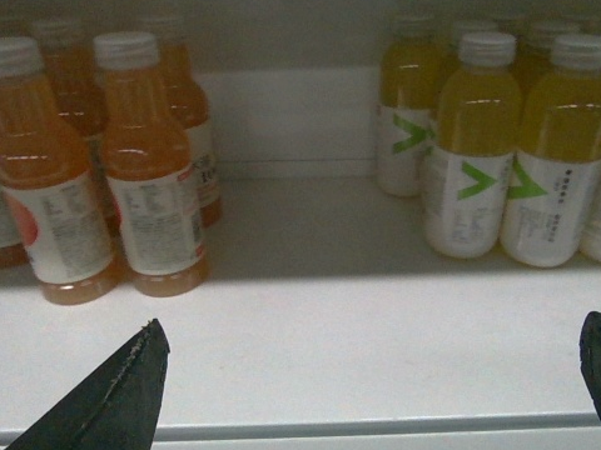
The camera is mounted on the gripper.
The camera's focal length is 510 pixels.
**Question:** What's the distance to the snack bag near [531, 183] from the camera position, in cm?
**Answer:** I don't see the snack bag anywhere in the frame.

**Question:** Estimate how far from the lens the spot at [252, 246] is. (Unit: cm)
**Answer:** Close to 47.1 centimetres.

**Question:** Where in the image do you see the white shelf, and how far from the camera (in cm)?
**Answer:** [326, 348], 35.3 centimetres

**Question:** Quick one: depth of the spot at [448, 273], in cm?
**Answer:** That's 42.1 centimetres.

